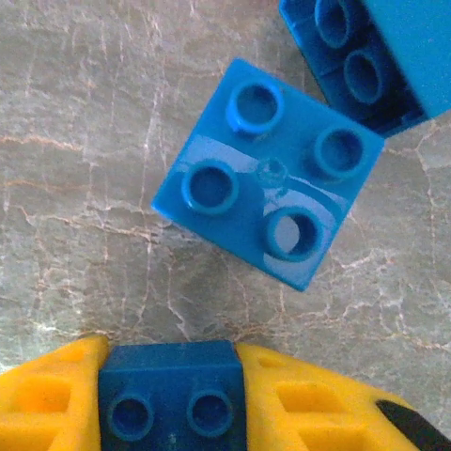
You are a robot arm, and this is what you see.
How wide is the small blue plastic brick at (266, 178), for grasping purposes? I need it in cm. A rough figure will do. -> roughly 3 cm
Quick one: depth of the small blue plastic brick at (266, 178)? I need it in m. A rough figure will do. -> It's 0.06 m away.
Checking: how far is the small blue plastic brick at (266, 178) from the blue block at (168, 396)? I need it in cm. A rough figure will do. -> ~5 cm
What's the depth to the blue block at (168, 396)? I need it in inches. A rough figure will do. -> Roughly 3 in from the viewpoint.
